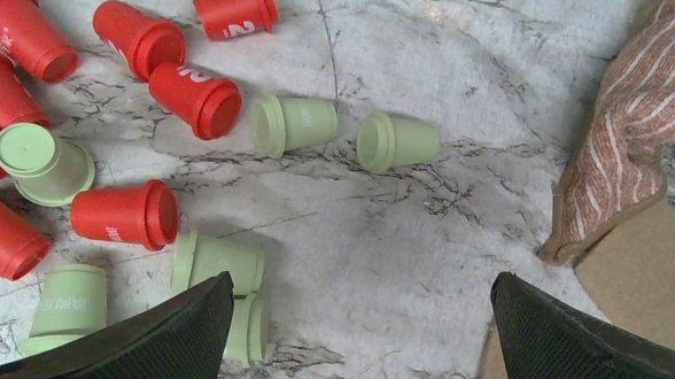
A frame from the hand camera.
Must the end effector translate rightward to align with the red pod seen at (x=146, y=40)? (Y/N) N
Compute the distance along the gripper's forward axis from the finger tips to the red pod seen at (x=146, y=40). 14.7 cm
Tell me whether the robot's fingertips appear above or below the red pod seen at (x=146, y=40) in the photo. below
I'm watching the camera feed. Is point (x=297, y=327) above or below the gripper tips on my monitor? below
